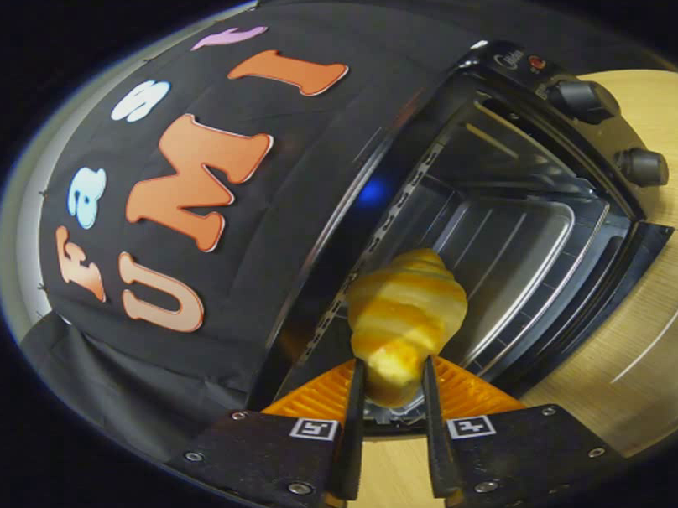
### what's the real distance pixel (399, 282) to the croissant seen at (407, 314)
Tell me briefly.
That's roughly 0.023 m.

### Could you estimate how far pixel (601, 406) is from the camera? Tell me briefly.
Depth: 0.086 m.

### Does the gap between the lens and pixel (313, 428) exceed 0.09 m?
no

### Please report the distance between the lens and the croissant seen at (407, 314). Tell me briefly.
Its depth is about 0.132 m.

